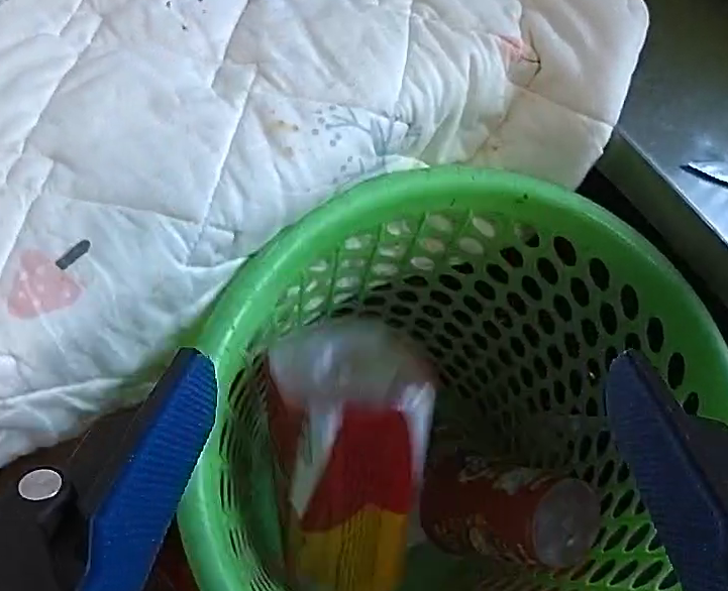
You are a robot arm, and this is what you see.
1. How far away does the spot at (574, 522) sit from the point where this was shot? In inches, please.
I'd say 13.1 inches.
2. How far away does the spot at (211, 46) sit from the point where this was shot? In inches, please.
I'd say 9.5 inches.
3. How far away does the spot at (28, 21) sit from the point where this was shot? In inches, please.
I'd say 9.0 inches.
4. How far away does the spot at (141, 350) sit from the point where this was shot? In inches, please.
I'd say 9.2 inches.
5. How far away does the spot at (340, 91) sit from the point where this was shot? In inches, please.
I'd say 9.6 inches.
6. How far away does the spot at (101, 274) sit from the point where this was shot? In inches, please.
I'd say 7.9 inches.
